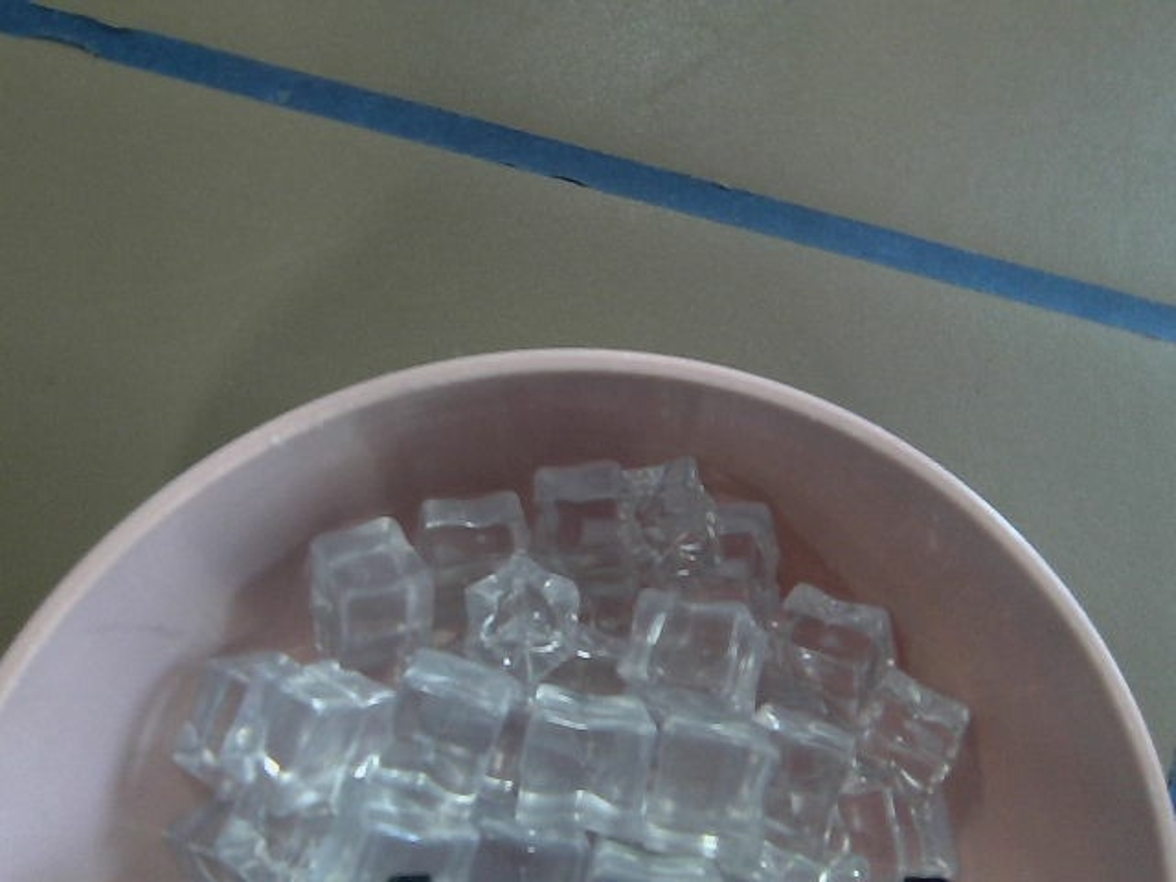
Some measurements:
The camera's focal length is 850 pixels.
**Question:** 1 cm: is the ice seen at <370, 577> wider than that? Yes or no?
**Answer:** Yes

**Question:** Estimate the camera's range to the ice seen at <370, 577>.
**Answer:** 18.1 cm

